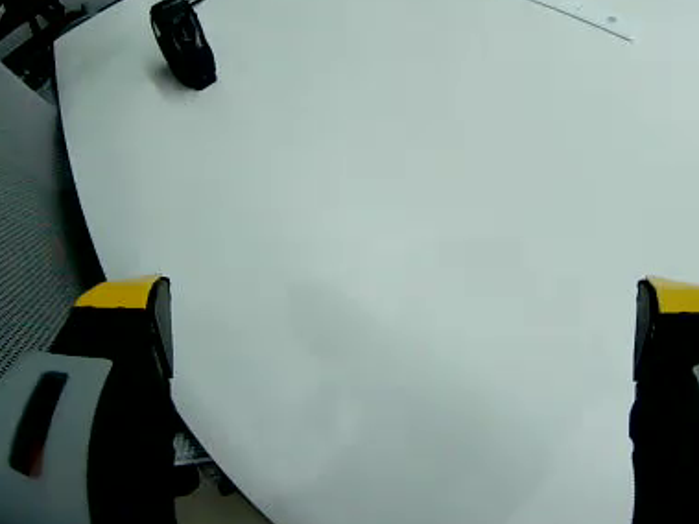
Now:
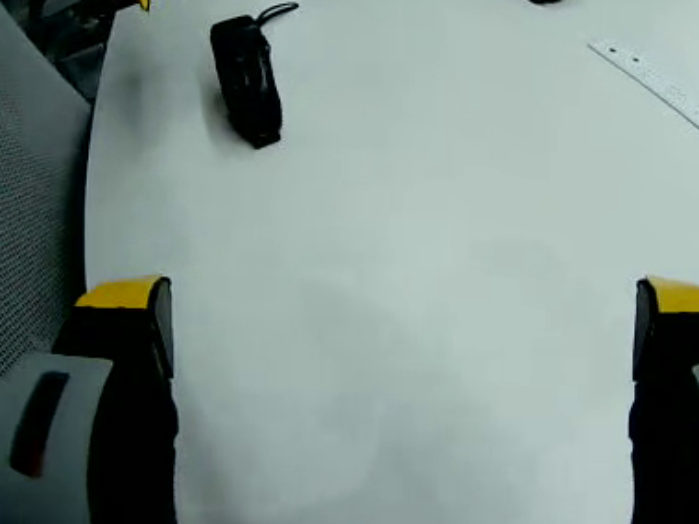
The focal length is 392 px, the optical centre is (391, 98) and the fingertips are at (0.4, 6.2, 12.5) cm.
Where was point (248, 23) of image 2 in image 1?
out of view
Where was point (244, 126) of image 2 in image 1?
[186, 74]
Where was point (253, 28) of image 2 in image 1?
[183, 1]
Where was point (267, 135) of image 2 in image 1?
[207, 76]
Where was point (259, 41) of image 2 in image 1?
[189, 9]
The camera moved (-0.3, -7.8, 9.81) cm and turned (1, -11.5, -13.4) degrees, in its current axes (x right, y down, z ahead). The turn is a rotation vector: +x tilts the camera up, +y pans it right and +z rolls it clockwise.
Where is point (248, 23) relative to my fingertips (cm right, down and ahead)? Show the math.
Match in image 1: out of view, so can't triangulate
Depth ≈ 30.3 cm
Right of the camera ≈ -11.8 cm
Down from the camera ≈ -6.2 cm
Offset = (right, down, depth) - fingertips = (-11.8, -6.2, 30.3) - (0.4, 6.2, 12.5) = (-12.2, -12.4, 17.8) cm
Between the fingers? no
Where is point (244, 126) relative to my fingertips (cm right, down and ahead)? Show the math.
Match in image 1: (186, 74)
Lens distortion: too large to triangulate
Depth ≈ 30.2 cm
Right of the camera ≈ -11.9 cm
Down from the camera ≈ 2.3 cm
Offset = (right, down, depth) - fingertips = (-11.9, 2.3, 30.2) - (0.4, 6.2, 12.5) = (-12.3, -3.9, 17.7) cm
Between the fingers? no
